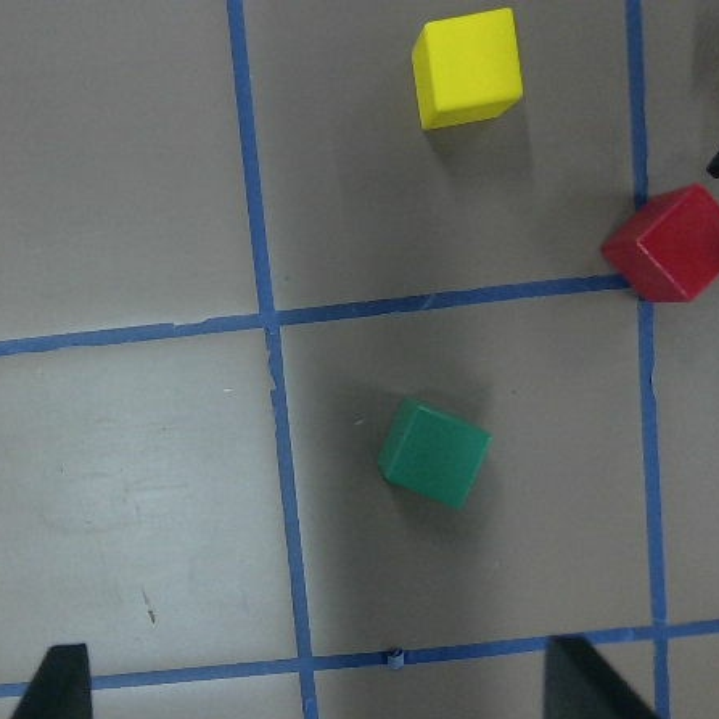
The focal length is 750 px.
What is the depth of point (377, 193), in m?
0.48
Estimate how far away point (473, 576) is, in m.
0.50
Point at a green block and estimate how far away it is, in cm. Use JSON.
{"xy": [433, 451], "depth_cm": 44.2}
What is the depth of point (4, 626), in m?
0.52
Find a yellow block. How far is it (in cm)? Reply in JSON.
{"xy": [465, 57], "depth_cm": 41.7}
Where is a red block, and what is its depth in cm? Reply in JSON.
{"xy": [679, 242], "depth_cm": 42.6}
